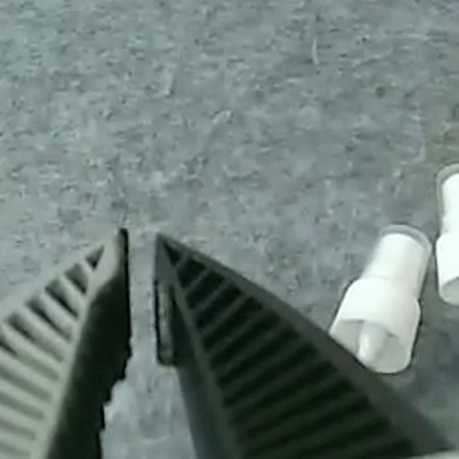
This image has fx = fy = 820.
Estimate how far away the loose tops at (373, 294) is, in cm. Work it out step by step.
True size ≈ 2.1 cm
Opposite edges: (348, 288), (419, 306)
Size in pixels = √((419 − 348)² + (306 − 288)²) = 73 px
Depth = focal length × true size ÷ size in pixels = 820 × 2.1 ÷ 73 = 23.6 cm
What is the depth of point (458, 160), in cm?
29.9
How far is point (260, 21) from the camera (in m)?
0.362
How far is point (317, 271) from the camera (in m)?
0.268
